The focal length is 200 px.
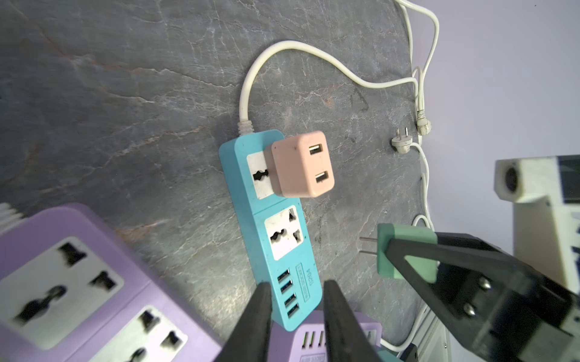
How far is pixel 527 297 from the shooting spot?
0.417 feet

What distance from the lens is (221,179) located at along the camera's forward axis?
0.172 metres

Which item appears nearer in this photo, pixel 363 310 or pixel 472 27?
pixel 363 310

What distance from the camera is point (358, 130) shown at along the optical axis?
30.7 centimetres

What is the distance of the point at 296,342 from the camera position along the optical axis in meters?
0.175

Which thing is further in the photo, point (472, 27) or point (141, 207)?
point (472, 27)

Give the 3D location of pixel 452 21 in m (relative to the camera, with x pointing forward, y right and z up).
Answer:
(0.449, 0.352, 0.324)

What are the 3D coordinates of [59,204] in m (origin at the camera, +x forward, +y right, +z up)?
(0.113, -0.130, -0.014)

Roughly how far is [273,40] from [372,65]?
206mm

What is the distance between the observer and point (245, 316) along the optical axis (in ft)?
0.232

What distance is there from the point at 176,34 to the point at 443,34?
0.566m

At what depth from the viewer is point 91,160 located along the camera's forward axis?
12.2 cm

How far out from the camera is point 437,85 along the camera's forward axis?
1.578 feet

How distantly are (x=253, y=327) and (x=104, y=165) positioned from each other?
131 millimetres

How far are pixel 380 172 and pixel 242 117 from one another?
0.851 ft

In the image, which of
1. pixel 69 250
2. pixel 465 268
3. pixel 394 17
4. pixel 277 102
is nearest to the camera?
pixel 69 250

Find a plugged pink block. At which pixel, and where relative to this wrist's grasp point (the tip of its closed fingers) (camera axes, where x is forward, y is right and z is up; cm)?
(301, 164), offset (3.9, 0.6, 5.9)

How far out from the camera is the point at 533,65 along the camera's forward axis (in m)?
0.379
